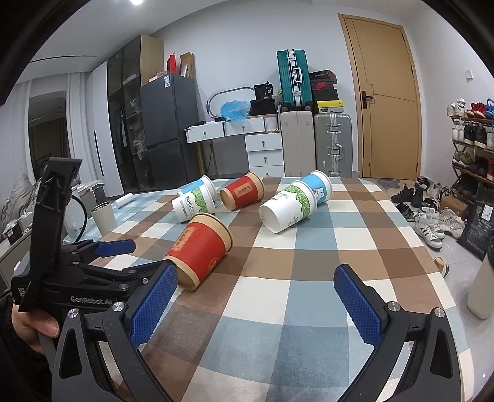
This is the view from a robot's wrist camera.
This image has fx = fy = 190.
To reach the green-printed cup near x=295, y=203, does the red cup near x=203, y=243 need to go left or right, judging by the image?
right
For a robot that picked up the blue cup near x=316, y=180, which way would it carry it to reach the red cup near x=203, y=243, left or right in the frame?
left
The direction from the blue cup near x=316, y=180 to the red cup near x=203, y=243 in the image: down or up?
down
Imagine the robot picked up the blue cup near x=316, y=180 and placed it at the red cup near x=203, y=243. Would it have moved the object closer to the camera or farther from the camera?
closer
